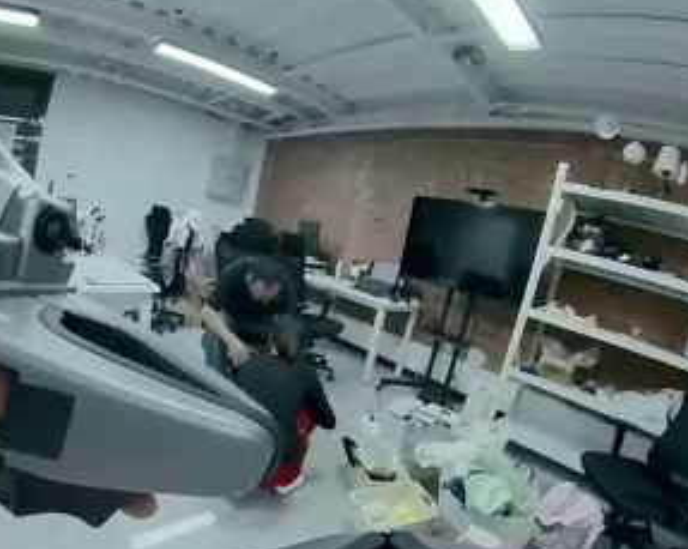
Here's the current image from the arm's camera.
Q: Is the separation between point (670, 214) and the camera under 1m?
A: No
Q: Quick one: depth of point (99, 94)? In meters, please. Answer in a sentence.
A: From the lens, point (99, 94) is about 4.12m away.
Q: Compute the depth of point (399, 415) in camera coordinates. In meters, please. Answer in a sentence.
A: Seen from the camera, point (399, 415) lies at a depth of 2.42m.
